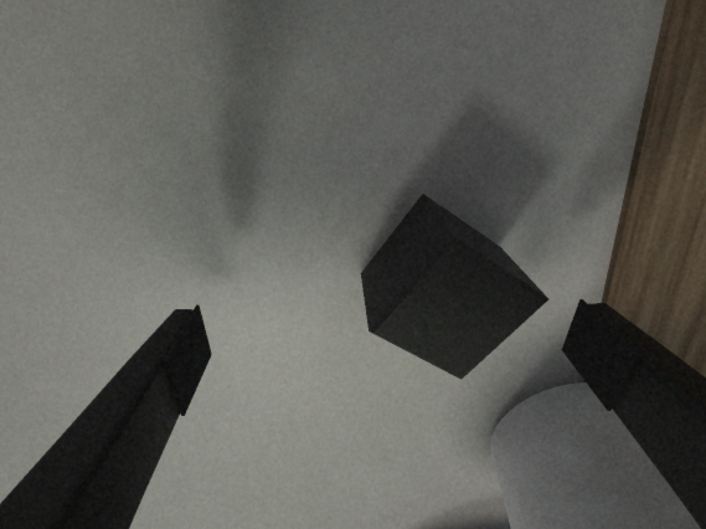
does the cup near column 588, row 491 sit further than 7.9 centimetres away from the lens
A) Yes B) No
A
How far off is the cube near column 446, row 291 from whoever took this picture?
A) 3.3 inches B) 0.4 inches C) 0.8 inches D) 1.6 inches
A
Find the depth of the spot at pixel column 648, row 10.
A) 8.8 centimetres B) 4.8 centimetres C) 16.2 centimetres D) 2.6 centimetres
A
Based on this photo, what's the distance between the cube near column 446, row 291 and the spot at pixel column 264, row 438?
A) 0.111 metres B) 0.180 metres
A
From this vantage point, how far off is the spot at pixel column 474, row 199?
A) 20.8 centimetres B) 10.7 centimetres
B
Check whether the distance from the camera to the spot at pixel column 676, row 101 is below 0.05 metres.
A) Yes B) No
B
